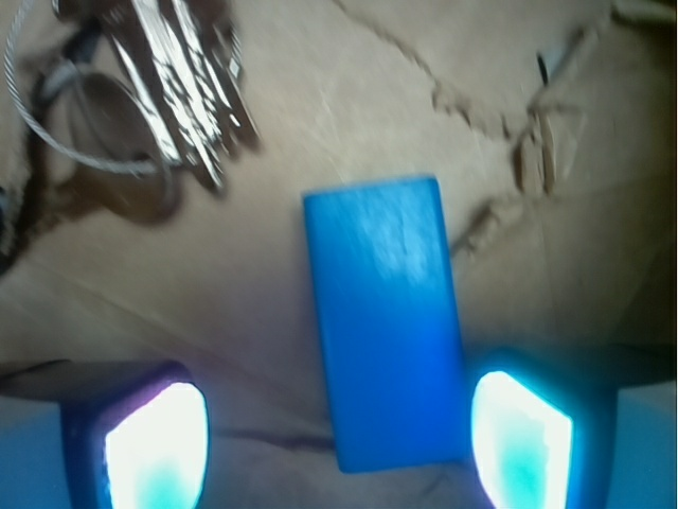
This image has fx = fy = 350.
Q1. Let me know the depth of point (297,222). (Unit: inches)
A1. 3.4 in

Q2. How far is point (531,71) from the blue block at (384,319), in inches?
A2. 2.8 in

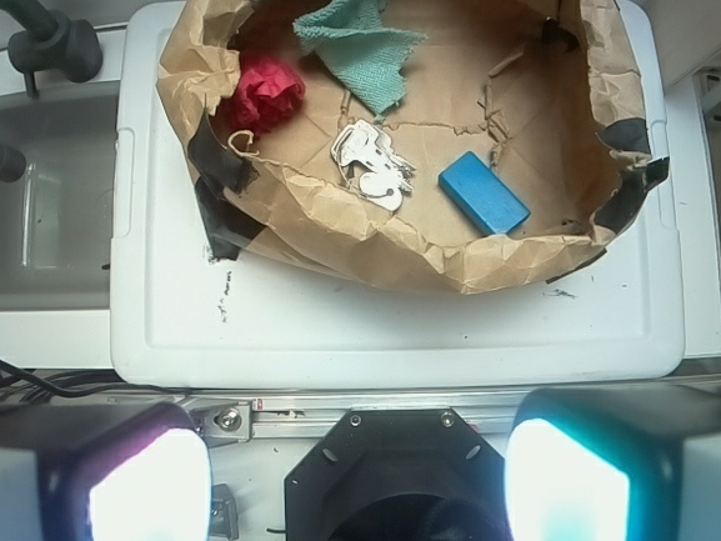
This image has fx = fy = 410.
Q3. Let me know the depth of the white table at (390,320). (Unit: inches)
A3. 11.4 in

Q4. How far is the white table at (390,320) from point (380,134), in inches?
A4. 5.3 in

